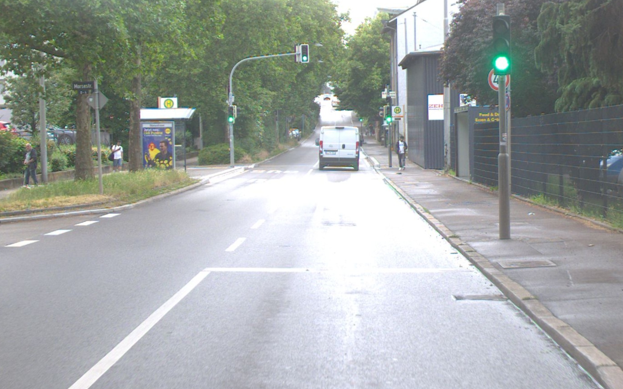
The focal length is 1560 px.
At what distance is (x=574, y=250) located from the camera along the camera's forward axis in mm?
20046

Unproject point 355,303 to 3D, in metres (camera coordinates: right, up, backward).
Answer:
(0.42, -1.03, -14.82)

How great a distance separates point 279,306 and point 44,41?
1025 inches

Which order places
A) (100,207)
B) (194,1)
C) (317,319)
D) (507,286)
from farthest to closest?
(194,1) > (100,207) > (507,286) > (317,319)

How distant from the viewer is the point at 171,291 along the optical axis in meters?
15.8

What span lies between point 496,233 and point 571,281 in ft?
26.4

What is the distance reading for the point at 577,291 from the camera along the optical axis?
49.0ft

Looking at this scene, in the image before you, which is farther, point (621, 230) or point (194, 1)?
point (194, 1)

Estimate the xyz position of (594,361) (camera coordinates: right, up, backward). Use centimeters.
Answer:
(193, -114, -1058)

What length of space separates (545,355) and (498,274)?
6.54 meters

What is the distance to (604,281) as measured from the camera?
15.7 metres

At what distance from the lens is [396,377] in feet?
33.9

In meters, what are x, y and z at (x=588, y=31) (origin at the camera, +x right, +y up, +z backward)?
(4.48, 2.62, -25.00)

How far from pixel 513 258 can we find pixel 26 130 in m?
41.0

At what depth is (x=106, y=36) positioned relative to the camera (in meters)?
37.2

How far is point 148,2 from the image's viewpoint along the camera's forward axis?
3803cm

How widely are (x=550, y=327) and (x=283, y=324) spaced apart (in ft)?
7.34

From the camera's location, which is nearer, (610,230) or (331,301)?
(331,301)

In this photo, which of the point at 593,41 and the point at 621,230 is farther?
the point at 593,41

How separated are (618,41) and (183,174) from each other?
85.9ft

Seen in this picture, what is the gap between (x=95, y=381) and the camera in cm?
994

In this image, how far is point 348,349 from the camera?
11691 mm

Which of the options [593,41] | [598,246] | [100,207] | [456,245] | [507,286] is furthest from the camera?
[100,207]
